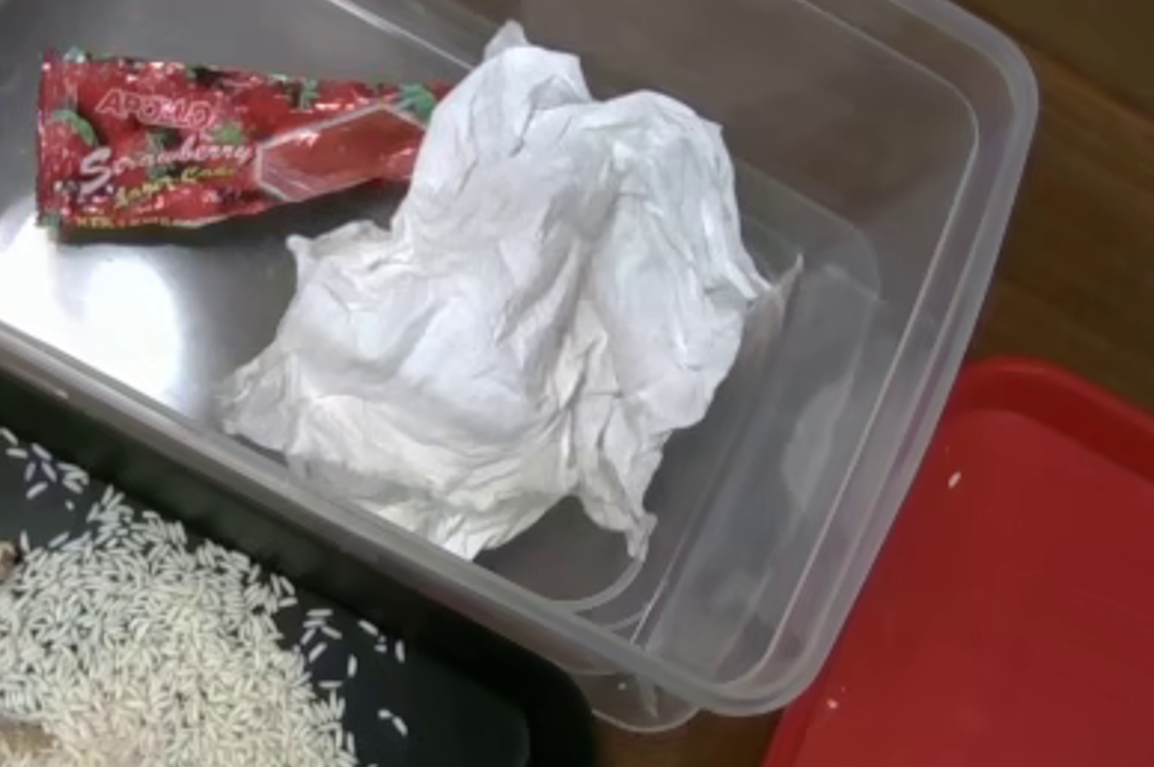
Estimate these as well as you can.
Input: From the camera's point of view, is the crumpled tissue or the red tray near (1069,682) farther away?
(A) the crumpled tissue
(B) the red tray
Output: B
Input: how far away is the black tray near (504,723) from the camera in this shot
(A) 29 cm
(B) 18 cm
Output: A
